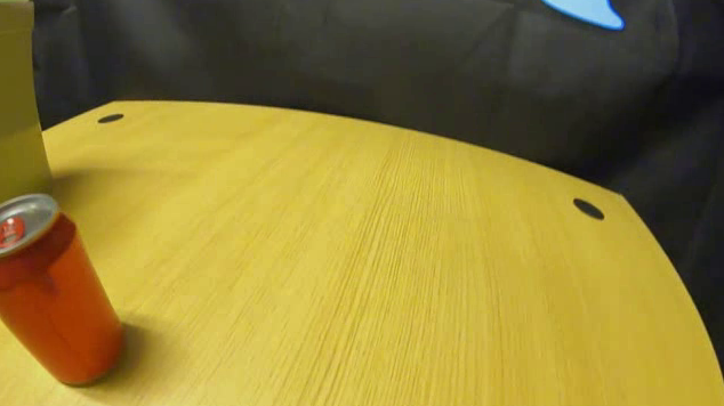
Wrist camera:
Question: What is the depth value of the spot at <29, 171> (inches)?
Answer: 11.3 inches.

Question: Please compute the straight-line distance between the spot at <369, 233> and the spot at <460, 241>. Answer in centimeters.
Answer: 8.9 centimeters.

